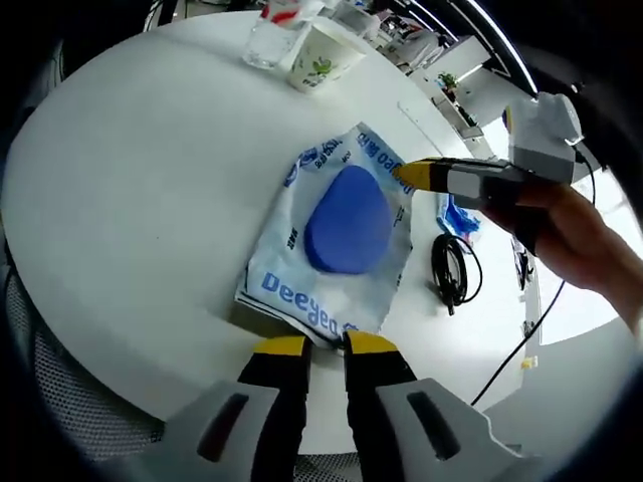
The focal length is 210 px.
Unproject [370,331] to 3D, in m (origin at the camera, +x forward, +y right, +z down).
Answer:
(0.147, 0.032, 0.069)

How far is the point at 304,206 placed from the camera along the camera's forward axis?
15.2 centimetres

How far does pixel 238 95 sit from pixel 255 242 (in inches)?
5.77

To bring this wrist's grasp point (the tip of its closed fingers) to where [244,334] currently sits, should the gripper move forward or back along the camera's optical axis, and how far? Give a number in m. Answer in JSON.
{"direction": "back", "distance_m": 0.017}

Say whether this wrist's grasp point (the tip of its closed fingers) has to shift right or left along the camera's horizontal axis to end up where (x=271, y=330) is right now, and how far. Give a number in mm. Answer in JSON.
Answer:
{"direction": "left", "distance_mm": 31}

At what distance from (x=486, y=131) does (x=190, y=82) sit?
15.834 feet

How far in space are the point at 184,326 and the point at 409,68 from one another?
10.867 feet

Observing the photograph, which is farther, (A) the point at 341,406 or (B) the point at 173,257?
(A) the point at 341,406

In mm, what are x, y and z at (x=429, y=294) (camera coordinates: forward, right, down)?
(219, 117, 63)

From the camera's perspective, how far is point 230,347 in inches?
3.91

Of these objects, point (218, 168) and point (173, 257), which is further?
point (218, 168)

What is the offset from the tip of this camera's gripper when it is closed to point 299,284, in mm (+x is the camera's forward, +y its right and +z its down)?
(0, -14, -23)

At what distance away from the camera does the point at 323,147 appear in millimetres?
176

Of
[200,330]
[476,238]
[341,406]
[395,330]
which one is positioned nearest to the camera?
[200,330]

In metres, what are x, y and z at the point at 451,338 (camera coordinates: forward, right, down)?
(0.226, 0.165, 0.132)

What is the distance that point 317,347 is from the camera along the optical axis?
12.9cm

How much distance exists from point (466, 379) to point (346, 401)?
10.04 inches

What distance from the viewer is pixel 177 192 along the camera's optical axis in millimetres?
106

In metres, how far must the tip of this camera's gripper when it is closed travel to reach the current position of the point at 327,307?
0.011

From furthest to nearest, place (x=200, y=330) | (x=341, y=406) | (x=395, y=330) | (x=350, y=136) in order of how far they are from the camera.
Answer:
(x=350, y=136), (x=395, y=330), (x=341, y=406), (x=200, y=330)

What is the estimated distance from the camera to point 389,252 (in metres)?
0.187

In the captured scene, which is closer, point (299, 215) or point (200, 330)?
point (200, 330)

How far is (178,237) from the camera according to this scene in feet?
0.331

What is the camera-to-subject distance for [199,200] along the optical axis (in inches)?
4.50

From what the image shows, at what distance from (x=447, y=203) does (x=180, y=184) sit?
1.063 feet

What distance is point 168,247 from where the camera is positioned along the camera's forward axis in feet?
0.315

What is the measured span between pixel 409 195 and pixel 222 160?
0.636 feet
